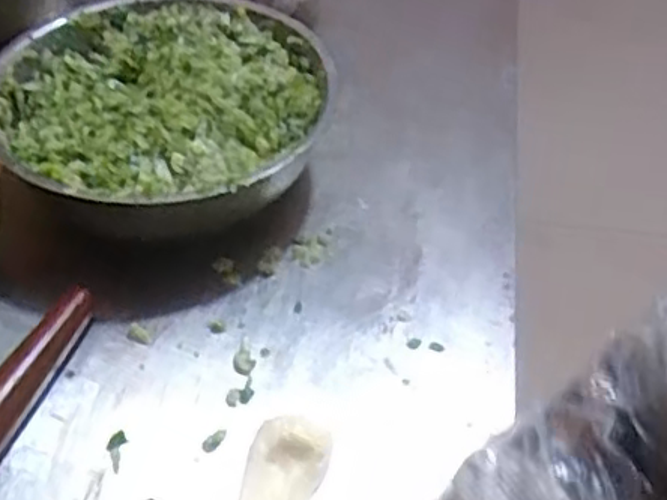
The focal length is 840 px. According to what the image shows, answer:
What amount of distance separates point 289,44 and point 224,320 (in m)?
0.23

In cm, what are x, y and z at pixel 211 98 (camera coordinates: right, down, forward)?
(-8.8, -10.9, 60.5)

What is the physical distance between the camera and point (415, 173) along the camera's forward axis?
0.63 m

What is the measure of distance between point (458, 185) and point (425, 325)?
0.13 m

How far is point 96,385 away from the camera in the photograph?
1.662 feet

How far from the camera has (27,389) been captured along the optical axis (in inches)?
19.52

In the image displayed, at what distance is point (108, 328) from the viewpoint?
53.6cm

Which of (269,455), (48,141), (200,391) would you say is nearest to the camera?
(269,455)

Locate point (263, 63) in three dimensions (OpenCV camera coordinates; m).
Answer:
(-0.052, -0.138, 0.625)

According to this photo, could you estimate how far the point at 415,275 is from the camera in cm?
56.6

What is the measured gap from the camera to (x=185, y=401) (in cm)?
50.4

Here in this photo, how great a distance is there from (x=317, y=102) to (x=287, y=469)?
0.882 ft

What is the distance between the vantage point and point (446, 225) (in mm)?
599

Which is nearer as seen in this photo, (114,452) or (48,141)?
(114,452)

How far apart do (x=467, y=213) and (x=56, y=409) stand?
302 mm

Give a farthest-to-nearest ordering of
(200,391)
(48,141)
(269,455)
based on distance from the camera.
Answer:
(48,141) → (200,391) → (269,455)

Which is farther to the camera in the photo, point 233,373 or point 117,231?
point 117,231

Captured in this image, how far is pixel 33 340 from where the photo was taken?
51.4cm

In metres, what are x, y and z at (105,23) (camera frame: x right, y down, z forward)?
(-0.180, -0.180, 0.671)

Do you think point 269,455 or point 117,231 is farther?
point 117,231

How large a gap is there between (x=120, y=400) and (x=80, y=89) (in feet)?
0.86

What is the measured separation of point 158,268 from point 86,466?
5.87 inches

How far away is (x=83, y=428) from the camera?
488 millimetres
